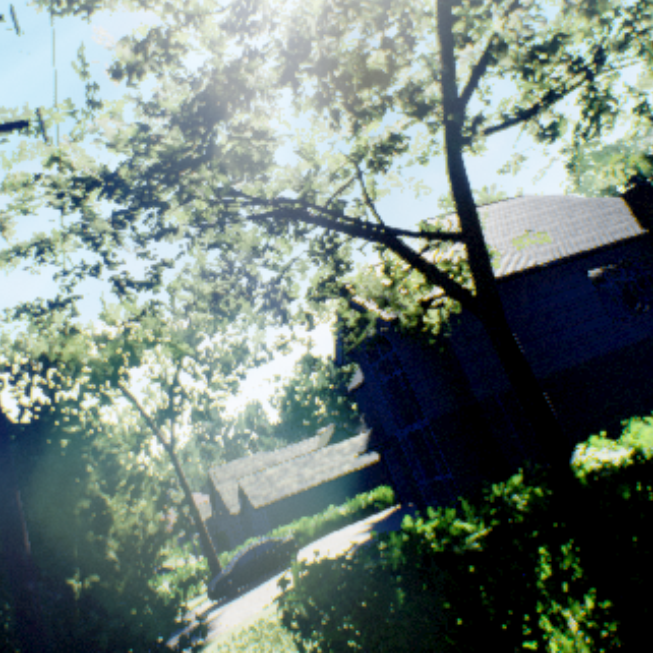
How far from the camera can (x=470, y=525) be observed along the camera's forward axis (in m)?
9.69

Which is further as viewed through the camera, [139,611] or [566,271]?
[566,271]

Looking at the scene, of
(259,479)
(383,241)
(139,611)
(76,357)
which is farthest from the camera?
(259,479)

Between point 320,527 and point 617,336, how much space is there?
29.9m

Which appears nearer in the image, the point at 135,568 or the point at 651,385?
the point at 135,568

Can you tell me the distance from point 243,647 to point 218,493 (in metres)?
42.4

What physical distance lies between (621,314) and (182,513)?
31.2m

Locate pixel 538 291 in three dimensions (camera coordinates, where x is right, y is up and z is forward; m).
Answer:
(7.07, 1.43, 23.44)

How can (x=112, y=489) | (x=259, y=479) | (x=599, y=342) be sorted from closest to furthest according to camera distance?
1. (x=112, y=489)
2. (x=599, y=342)
3. (x=259, y=479)

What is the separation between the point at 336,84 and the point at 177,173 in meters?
3.44

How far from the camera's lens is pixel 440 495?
25.0 m

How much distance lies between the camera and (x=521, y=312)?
23.0 meters

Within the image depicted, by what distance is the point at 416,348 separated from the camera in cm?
2192

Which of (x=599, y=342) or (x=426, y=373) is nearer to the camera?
(x=426, y=373)

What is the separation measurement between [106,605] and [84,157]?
7.07 m

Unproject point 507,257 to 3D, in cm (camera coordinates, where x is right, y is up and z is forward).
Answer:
(638, 272, 2435)

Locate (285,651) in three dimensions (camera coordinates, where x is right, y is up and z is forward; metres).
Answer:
(-1.36, -9.04, 20.54)

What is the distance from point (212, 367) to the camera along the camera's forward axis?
140 feet

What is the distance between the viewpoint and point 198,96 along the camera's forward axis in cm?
969

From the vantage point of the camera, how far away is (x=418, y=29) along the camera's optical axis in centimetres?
1061

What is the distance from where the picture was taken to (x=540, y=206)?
96.8 ft

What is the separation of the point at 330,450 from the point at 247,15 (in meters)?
48.4

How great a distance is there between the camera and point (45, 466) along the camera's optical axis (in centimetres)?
816
